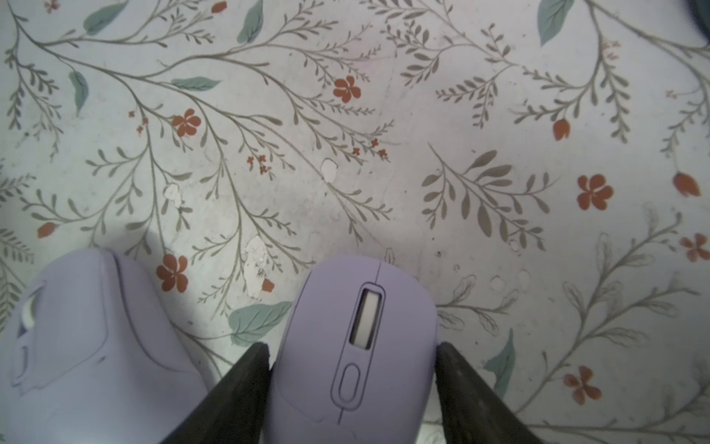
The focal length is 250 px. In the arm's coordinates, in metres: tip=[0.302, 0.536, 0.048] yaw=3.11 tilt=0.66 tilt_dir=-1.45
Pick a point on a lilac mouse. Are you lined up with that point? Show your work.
Lilac mouse: pixel (330, 327)
Spot straight below the gripper: (353, 359)
Offset right in the picture ≈ -0.005 m
Offset up in the picture ≈ 0.014 m
Picture right, in the arm's axes = (cos(yaw), sin(yaw)) = (cos(3.11), sin(3.11)) = (-1.000, 0.032)
Picture up, in the arm's axes = (-sin(yaw), cos(yaw)) = (-0.032, -1.000)
Move = offset right × picture right + offset up × picture up = -0.005 × (-1.000, 0.032) + 0.014 × (-0.032, -1.000) = (0.005, -0.014) m
Goal = tip + move = (0.302, 0.536) + (0.005, -0.014) = (0.307, 0.522) m
Distance to move = √(0.005² + (-0.014)²) = 0.015 m
Lined up (within 0.02 m)? 0.015 < 0.02, so yes
